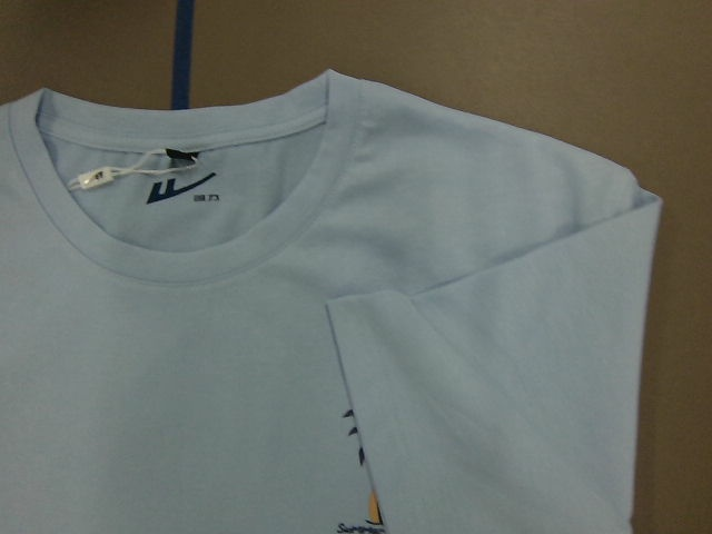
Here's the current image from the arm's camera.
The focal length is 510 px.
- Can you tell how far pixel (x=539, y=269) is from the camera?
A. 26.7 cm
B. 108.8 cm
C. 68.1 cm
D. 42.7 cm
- A
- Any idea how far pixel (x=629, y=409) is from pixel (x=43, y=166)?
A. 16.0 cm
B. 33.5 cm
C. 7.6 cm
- B
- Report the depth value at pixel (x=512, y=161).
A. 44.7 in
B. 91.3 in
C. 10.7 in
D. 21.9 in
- C
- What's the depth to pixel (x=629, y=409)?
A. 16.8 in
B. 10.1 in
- B
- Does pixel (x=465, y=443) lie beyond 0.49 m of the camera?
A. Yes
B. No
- B
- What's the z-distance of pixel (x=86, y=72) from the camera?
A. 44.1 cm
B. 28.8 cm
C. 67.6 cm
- B
